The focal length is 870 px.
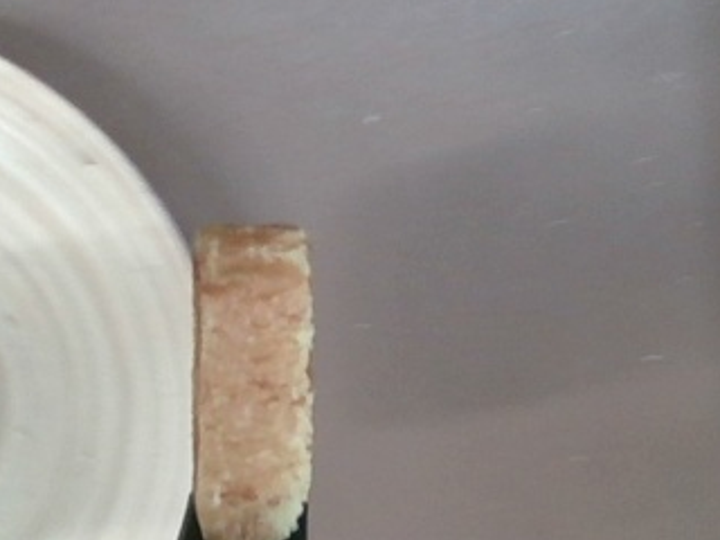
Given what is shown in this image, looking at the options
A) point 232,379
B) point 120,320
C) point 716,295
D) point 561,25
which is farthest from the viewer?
point 716,295

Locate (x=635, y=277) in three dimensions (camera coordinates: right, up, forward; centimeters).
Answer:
(12.3, -0.3, 40.0)

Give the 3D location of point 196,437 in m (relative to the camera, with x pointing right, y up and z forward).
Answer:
(-0.026, -0.026, 0.137)

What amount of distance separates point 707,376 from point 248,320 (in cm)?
33.7

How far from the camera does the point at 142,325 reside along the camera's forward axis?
1.067 feet

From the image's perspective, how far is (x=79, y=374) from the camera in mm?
333

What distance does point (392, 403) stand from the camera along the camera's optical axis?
1.274 feet

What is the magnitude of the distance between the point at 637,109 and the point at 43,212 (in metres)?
0.25

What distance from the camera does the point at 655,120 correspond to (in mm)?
384

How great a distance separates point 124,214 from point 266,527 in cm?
19.4

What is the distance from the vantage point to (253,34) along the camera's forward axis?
340mm

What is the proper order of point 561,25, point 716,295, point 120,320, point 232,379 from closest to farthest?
point 232,379, point 120,320, point 561,25, point 716,295

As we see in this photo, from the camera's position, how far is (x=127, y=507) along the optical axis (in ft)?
1.14

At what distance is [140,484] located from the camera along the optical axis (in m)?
0.34

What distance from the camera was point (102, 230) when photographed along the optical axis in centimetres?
31.1

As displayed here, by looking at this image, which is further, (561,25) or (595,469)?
(595,469)

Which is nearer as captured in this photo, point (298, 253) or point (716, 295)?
point (298, 253)

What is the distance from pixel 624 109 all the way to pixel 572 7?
50 millimetres

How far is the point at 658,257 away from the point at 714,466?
0.11 m

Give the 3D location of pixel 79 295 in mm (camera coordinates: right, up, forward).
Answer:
(-105, -10, 322)

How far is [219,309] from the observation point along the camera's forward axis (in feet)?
0.45

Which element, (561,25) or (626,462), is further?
(626,462)

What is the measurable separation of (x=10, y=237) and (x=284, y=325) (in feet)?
0.69
